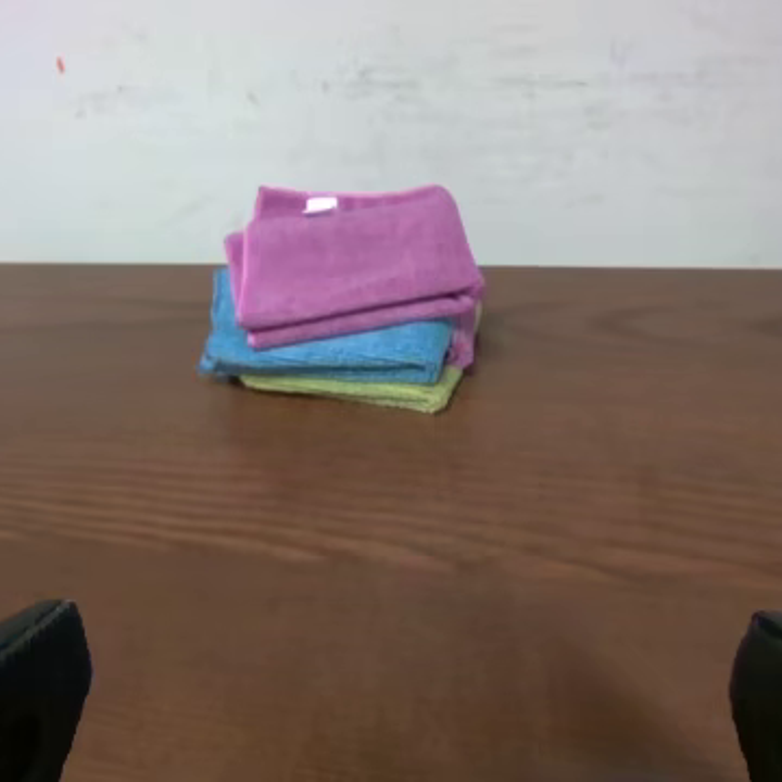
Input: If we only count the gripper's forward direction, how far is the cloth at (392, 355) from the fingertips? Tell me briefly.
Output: Roughly 306 millimeters ahead of the tips.
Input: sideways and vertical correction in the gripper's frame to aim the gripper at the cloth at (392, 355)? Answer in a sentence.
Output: It's 7 millimeters left and 88 millimeters down in the gripper's frame.
